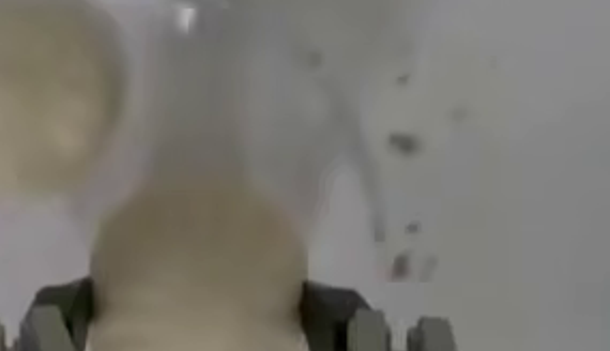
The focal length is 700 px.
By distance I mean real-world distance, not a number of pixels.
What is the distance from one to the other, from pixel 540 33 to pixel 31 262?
29.5 cm

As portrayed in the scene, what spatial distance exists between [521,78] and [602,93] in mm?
50

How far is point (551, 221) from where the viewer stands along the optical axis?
0.41 meters

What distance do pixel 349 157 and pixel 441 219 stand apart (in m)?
0.06

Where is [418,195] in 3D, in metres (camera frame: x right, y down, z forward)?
(0.056, 0.010, 0.383)

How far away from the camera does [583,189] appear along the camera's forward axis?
41.8cm

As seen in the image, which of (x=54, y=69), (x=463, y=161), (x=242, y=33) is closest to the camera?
(x=54, y=69)

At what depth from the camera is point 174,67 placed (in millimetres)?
336

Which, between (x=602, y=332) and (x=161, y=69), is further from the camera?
(x=602, y=332)

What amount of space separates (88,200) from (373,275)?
150 millimetres

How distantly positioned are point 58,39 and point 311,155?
138 mm

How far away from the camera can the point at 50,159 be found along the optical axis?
30.7 cm

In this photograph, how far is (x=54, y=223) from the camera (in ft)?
1.02

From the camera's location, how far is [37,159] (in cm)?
30.5

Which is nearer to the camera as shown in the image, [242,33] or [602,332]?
[242,33]

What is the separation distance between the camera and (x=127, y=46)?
1.070 ft

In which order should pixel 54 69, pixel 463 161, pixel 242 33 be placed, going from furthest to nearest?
pixel 463 161
pixel 242 33
pixel 54 69

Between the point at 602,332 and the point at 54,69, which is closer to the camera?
the point at 54,69

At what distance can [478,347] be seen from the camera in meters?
0.39

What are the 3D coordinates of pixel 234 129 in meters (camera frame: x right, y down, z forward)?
(-0.036, -0.023, 0.346)

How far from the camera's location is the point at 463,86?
39.3 centimetres

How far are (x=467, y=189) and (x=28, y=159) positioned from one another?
0.744 feet

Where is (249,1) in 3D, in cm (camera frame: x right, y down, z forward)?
(-2.8, -8.8, 35.0)
